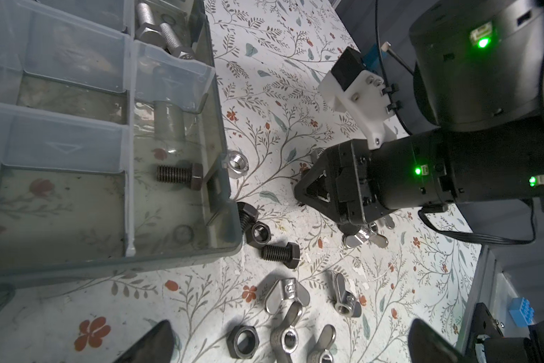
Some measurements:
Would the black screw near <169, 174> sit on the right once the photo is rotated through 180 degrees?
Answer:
yes
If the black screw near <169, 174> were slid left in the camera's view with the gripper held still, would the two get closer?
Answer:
no
